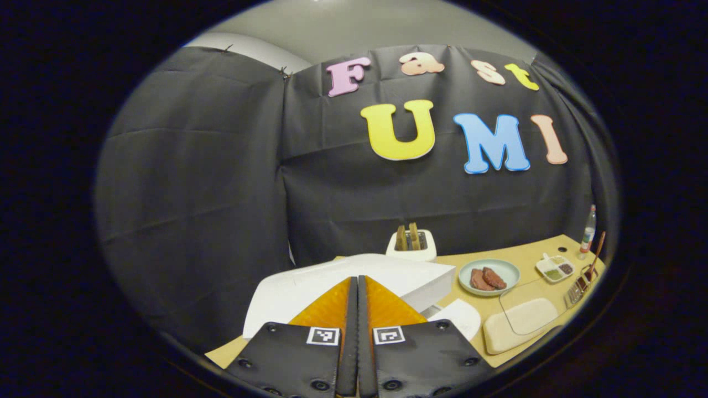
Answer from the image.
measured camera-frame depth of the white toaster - 46.6 centimeters
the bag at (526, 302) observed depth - bag not found
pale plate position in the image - (489, 276)
